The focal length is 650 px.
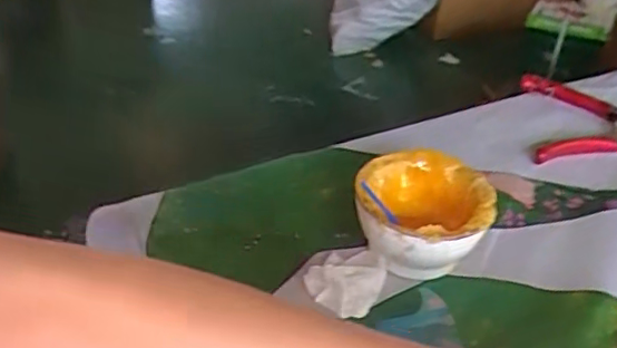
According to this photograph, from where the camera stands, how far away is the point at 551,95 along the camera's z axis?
0.733 m

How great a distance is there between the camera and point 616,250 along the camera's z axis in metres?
0.526

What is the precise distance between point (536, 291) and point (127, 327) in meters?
0.318

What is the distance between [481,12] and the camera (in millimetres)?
2502

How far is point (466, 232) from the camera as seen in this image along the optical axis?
1.454ft

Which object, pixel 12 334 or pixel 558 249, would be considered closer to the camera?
pixel 12 334

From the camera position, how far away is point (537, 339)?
0.434m

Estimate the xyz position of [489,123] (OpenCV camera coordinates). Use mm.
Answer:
(184, -52, 662)

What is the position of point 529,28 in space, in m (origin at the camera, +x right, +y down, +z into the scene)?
(0.695, -0.457, 2.047)

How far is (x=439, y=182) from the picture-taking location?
1.667 ft

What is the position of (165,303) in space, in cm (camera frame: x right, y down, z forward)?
(-6.0, 5.4, 27.1)

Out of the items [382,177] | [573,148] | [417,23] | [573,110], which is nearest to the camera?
[382,177]

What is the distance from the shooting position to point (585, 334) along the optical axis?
441 mm

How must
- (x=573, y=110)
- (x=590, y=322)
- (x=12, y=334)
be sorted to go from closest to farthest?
1. (x=12, y=334)
2. (x=590, y=322)
3. (x=573, y=110)

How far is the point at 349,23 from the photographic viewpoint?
8.403 feet

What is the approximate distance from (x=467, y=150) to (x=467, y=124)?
0.043m

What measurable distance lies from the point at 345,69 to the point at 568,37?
72.5 cm

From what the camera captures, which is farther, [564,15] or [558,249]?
[564,15]

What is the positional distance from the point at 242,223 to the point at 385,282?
0.123 meters

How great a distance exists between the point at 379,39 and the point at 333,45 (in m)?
0.206

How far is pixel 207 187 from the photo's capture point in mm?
544

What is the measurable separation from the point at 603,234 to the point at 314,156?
0.252 meters

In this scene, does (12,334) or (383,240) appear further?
(383,240)
